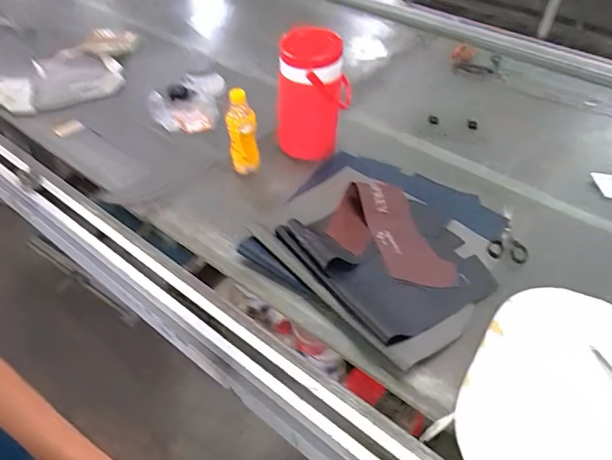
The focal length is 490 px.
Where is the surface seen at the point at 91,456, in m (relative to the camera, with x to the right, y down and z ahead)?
(-0.191, 0.202, 0.438)

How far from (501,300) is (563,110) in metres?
0.71

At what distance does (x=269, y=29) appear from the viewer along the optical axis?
1.59 meters

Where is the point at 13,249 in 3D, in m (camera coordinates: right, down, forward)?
(-1.022, 0.069, 1.717)

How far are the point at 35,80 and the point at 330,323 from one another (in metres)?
1.00

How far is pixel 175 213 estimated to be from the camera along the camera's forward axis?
37.39 inches

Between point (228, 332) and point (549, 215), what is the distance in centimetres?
68.1

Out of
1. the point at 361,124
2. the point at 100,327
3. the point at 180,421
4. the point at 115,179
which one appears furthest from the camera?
the point at 100,327

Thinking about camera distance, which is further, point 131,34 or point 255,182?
point 131,34

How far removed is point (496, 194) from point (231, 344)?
0.65m

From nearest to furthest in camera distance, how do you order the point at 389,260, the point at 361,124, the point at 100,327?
the point at 389,260
the point at 361,124
the point at 100,327

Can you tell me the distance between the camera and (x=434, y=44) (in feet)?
4.90

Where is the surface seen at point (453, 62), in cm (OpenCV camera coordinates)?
(42.3, -47.9, 140.9)

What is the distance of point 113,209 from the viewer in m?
0.94

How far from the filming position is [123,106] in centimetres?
117.8

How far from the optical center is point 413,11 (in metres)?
1.59

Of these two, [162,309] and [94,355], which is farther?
[94,355]

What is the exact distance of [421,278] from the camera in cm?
86.2

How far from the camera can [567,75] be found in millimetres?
1348

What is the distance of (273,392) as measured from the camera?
0.68m

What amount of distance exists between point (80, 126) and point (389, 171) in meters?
0.71

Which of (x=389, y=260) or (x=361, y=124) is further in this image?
(x=361, y=124)

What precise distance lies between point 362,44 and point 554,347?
112.0 cm
